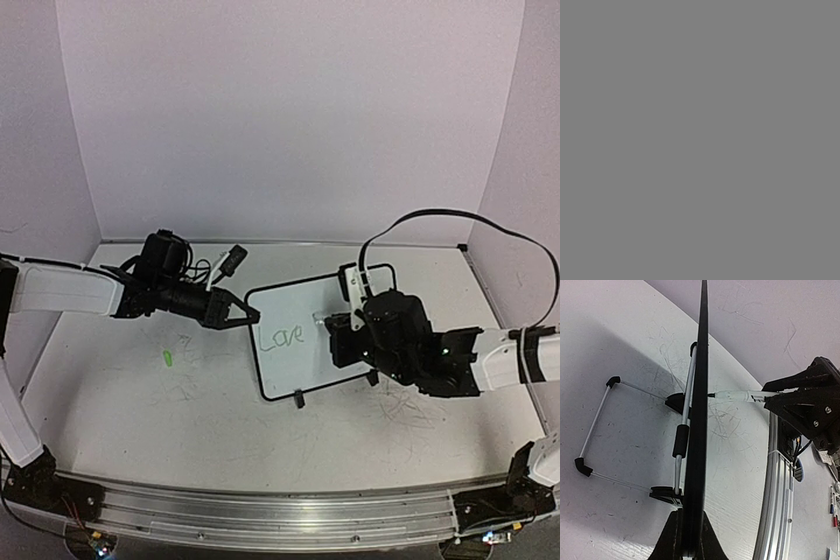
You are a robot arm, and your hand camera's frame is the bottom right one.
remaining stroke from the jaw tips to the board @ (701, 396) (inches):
0.4
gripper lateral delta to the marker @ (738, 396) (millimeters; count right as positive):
+42
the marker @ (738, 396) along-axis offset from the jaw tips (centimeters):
9.6
